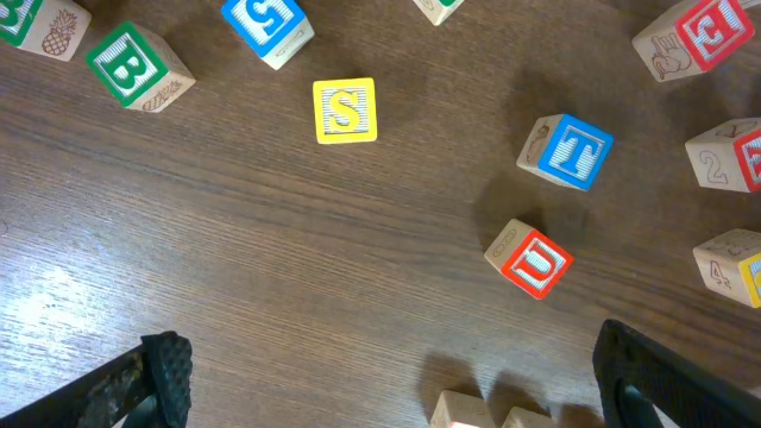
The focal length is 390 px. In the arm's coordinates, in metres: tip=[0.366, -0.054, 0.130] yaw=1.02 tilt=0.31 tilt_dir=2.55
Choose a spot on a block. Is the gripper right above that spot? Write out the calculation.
Block: at (136, 64)
Spot straight below the gripper: (375, 237)
Error right in the picture ≈ -0.118 m
Error up in the picture ≈ 0.091 m
Picture right, in the arm's axes = (cos(yaw), sin(yaw)) = (cos(1.02), sin(1.02)) = (0.523, 0.852)
Picture up, in the arm's axes = (-sin(yaw), cos(yaw)) = (-0.852, 0.523)
Move = error right × picture right + error up × picture up = -0.118 × (0.523, 0.852) + 0.091 × (-0.852, 0.523) = (-0.139, -0.053) m
New position = tip + move = (0.366, -0.054) + (-0.139, -0.053) = (0.227, -0.107) m
Distance to move = √((-0.139)² + (-0.053)²) = 0.149 m
Lined up (within 0.02 m)? 0.149 ≥ 0.02, so no
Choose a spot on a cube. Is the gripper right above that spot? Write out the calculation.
Cube: at (566, 148)
Spot straight below the gripper: (375, 237)
Error right in the picture ≈ 0.096 m
Error up in the picture ≈ 0.054 m
Picture right, in the arm's axes = (cos(yaw), sin(yaw)) = (cos(1.02), sin(1.02)) = (0.523, 0.852)
Picture up, in the arm's axes = (-sin(yaw), cos(yaw)) = (-0.852, 0.523)
Move = error right × picture right + error up × picture up = 0.096 × (0.523, 0.852) + 0.054 × (-0.852, 0.523) = (0.004, 0.110) m
New position = tip + move = (0.366, -0.054) + (0.004, 0.110) = (0.370, 0.056) m
Distance to move = √(0.004² + 0.110²) = 0.110 m
Lined up (within 0.02 m)? 0.110 ≥ 0.02, so no
